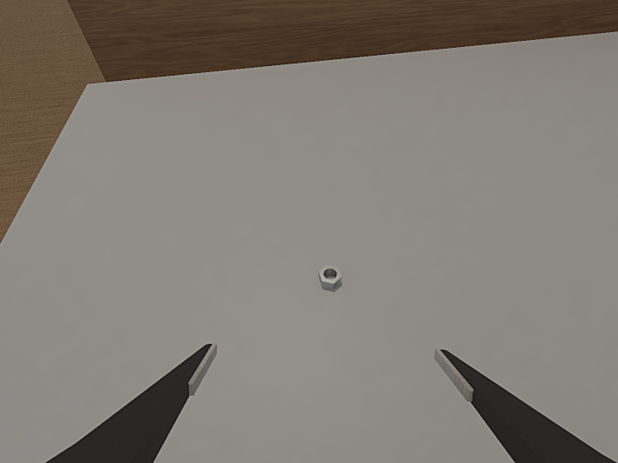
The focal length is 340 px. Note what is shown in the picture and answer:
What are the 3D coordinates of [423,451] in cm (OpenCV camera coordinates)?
(6.5, 12.5, 19.2)

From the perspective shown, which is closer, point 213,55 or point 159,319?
point 159,319

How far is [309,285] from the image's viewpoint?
267 millimetres

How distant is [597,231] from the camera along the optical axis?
0.973 ft

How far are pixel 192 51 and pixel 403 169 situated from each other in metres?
0.46

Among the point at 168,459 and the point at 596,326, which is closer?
the point at 168,459

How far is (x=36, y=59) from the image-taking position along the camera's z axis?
215.8cm

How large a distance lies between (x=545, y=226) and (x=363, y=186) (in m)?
0.17

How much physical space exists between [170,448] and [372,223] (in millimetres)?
223

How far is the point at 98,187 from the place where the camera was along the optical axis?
35.0cm

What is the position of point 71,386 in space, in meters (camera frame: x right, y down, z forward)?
(-0.154, 0.101, 0.219)

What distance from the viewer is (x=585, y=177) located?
13.54 inches

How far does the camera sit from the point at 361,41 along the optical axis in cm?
63.0

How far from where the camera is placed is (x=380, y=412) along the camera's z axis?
20.6cm

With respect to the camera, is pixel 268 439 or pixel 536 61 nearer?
pixel 268 439

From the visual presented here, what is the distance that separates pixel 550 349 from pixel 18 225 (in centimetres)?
45.1

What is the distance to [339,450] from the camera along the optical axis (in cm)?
19.3
